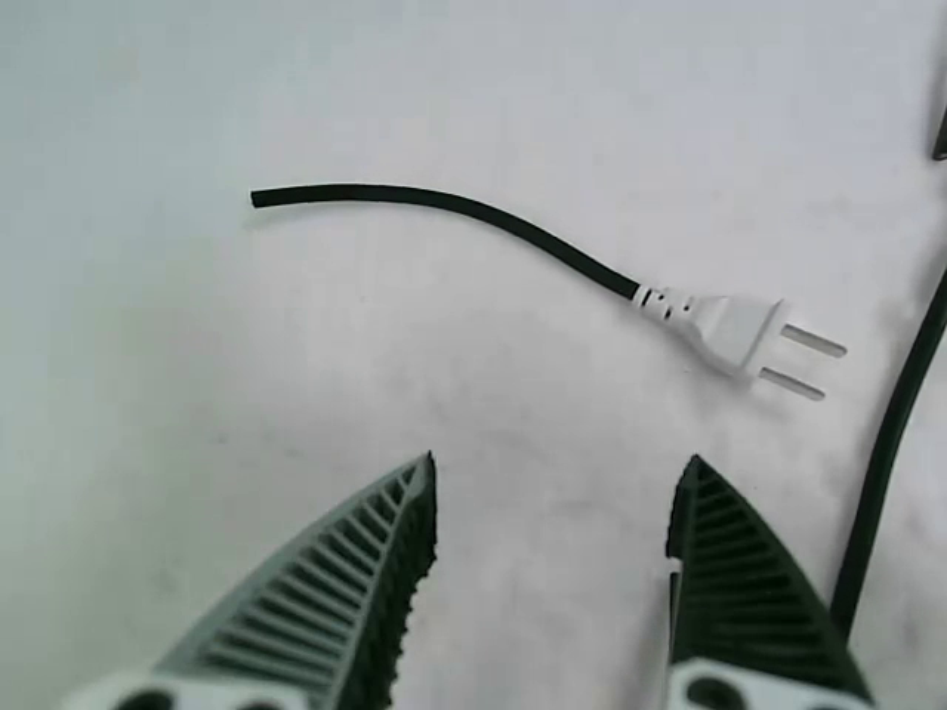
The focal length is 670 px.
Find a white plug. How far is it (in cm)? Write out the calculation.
Pixel: (734, 332)
Opposite edges: (726, 373), (747, 297)
Span in pixels = √((747 − 726)² + (373 − 297)²) = 79 px
Actual span ≈ 2.1 cm
Depth = focal length × actual span / span in pixels = 670 × 2.1 / 79 = 17.8 cm
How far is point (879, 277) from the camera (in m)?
0.182
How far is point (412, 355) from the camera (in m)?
0.200
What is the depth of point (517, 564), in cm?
17.6
